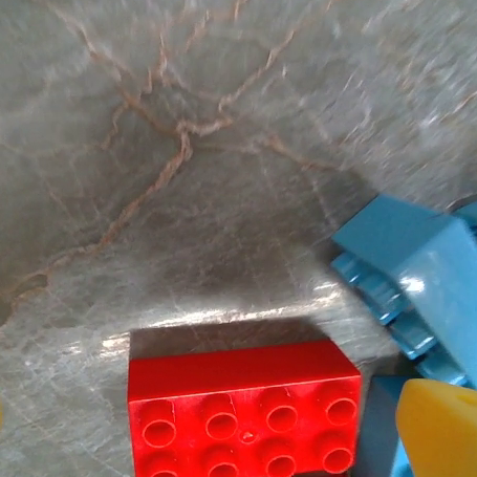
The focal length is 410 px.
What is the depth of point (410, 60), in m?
0.11
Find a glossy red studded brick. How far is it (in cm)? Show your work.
Location: (244, 414)
Edges: (130, 427), (359, 403)
Apparent size = √((359 - 130)² + (427 - 403)²) = 230 px
Actual size ≈ 6.2 cm
Depth = focal length · actual size / apparent size = 410 · 6.2 / 230 = 11.1 cm
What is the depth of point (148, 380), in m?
0.11
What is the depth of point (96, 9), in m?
0.10
